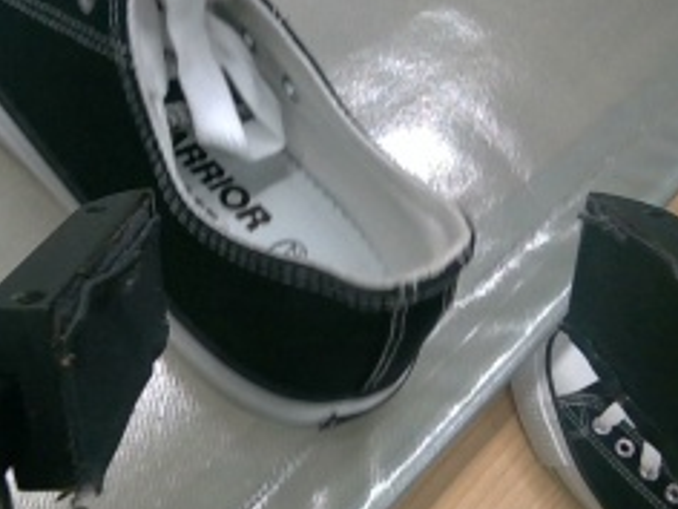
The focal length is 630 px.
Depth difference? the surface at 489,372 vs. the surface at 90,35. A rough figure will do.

5 cm

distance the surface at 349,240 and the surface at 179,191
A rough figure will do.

6 cm

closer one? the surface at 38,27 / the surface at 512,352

the surface at 38,27

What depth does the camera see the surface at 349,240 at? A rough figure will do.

18 cm

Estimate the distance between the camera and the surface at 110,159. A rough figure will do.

15 cm

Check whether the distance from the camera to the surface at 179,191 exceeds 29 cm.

no

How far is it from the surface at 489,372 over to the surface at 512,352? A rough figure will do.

1 cm

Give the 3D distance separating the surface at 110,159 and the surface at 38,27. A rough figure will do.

4 cm

